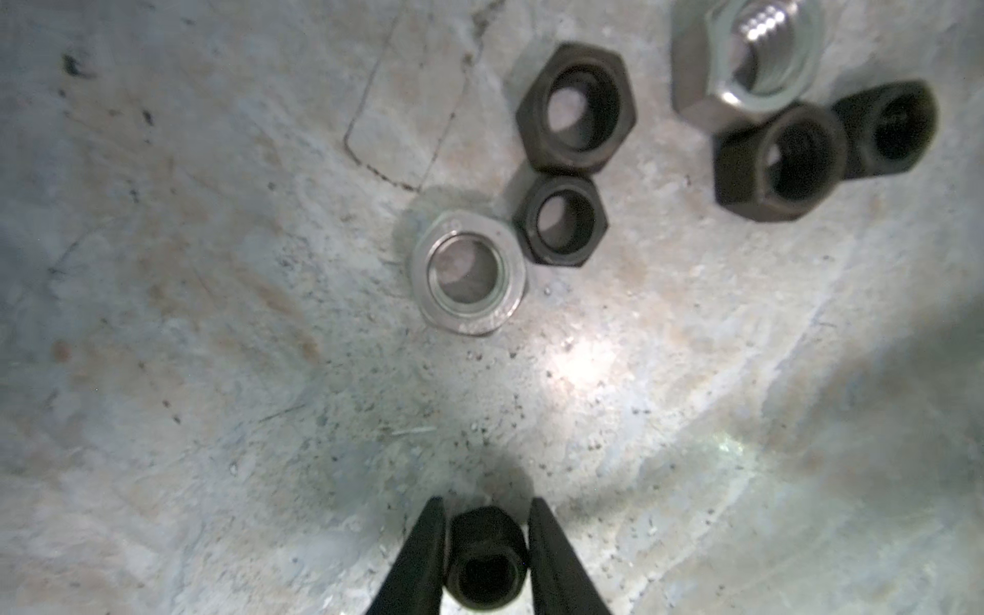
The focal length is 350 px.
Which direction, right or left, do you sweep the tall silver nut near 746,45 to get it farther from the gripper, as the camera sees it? right
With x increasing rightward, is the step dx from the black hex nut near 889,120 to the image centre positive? no
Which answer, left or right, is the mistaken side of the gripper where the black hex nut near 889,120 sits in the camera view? left
